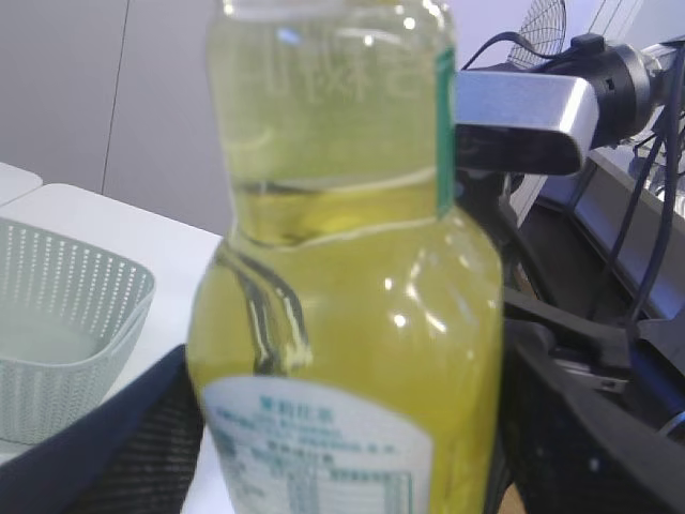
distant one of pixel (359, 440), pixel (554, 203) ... pixel (554, 203)
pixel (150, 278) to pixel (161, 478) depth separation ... 36.9 cm
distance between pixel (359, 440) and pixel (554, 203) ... 369.2 cm
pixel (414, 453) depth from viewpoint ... 9.1 cm
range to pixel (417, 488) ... 9.4 cm
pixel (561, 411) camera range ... 9.0 cm
